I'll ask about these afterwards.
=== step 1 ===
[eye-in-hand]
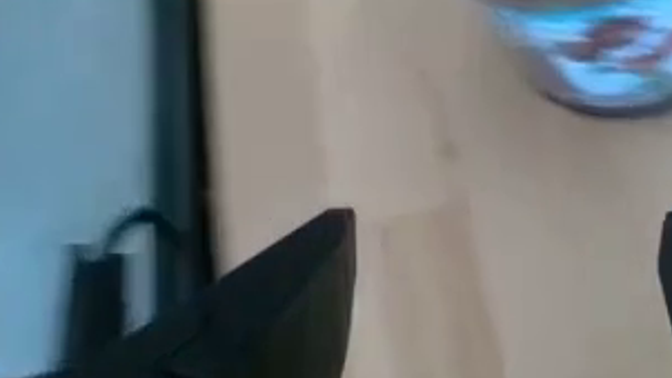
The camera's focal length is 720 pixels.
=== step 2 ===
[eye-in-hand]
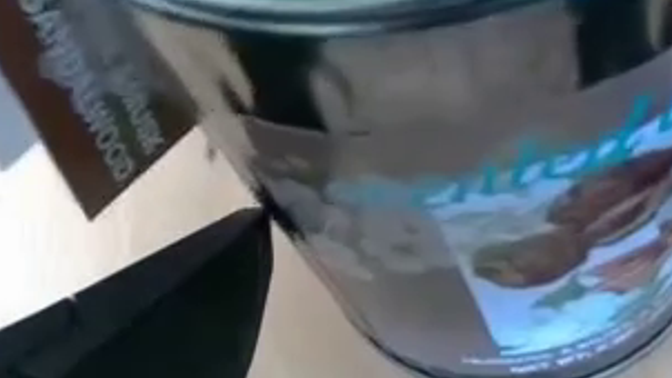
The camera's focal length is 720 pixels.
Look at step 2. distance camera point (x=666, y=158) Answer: 3 inches, roughly.
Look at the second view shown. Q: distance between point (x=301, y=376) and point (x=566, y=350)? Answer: It's about 2 inches.
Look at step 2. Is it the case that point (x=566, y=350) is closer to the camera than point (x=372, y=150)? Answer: no
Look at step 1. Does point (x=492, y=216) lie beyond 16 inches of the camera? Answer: no
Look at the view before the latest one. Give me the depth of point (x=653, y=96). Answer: 7 inches, roughly.
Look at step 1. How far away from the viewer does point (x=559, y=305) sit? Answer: Close to 8 inches.
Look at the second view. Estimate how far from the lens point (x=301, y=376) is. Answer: Maybe 5 inches.
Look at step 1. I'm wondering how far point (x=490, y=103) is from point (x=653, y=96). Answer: Approximately 2 inches.
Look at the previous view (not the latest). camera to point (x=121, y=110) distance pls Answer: 12 inches from the camera.
